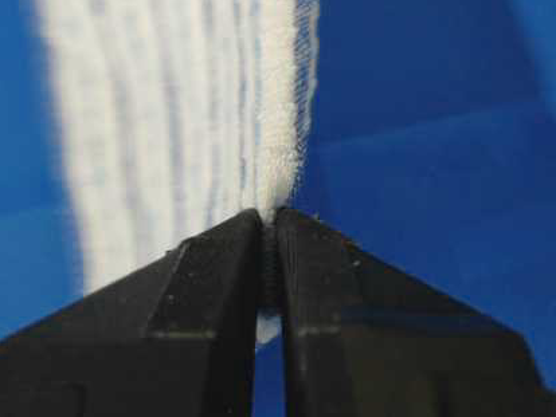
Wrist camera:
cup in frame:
No.
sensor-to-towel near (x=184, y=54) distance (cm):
30.3
